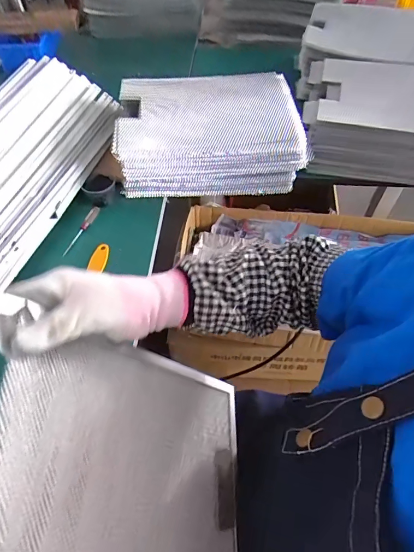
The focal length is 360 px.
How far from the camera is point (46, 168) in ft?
2.410

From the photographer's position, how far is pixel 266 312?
0.417 m

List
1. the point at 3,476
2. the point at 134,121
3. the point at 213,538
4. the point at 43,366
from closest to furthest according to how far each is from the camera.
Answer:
the point at 3,476, the point at 43,366, the point at 213,538, the point at 134,121

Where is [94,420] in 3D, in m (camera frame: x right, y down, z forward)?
(-0.099, 0.126, 0.314)

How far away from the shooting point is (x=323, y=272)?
38.9cm

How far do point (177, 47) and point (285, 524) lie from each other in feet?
3.910

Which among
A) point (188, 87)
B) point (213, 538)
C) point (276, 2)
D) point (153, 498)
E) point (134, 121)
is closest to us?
point (153, 498)

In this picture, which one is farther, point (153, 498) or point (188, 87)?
point (188, 87)

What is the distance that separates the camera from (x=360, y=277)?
31.3 cm

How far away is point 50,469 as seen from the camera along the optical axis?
271 mm

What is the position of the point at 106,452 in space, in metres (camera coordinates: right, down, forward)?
(-0.089, 0.158, 0.318)

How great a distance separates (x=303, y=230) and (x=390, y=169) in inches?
9.55

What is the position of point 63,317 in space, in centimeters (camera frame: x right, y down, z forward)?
(-11.6, 3.3, 28.9)

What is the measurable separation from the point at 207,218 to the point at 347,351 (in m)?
0.663

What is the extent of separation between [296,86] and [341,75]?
0.216m

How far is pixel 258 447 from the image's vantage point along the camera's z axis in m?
0.522

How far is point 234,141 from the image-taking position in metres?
0.650

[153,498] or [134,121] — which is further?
[134,121]

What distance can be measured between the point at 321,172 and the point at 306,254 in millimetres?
404

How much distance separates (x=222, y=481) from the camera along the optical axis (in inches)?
17.80

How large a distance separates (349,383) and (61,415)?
0.235 meters

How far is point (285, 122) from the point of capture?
657 millimetres
